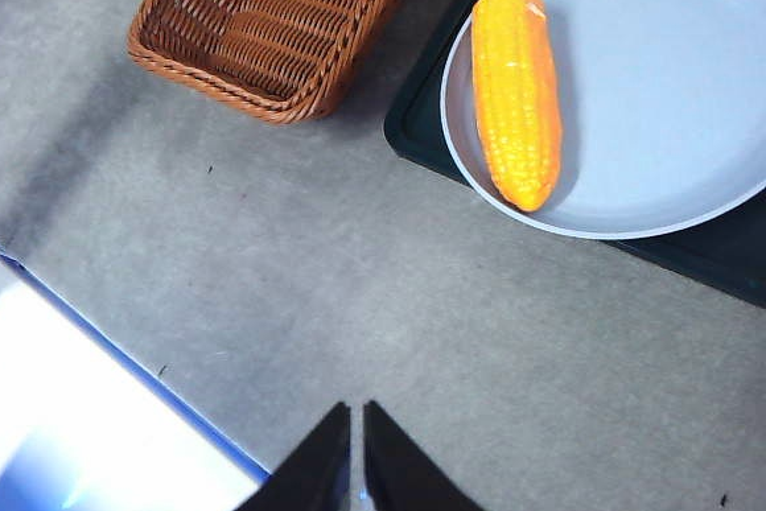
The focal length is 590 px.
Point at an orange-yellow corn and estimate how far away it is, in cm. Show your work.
Pixel: (515, 91)
Opposite edges: (473, 102), (558, 94)
Apparent span = sqrt((558 - 473)^2 + (102 - 94)^2) = 85 px
Physical span: about 4.7 cm
Depth = focal length * physical span / apparent span = 590 * 4.7 / 85 = 32.6 cm
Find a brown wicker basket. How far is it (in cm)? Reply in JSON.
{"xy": [267, 32], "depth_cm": 46.4}
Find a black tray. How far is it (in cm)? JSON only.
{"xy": [429, 139], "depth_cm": 39.1}
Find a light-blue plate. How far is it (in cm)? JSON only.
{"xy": [661, 104], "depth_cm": 33.6}
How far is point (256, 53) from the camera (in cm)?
46.2
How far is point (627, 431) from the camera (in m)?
0.30
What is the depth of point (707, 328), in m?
0.30
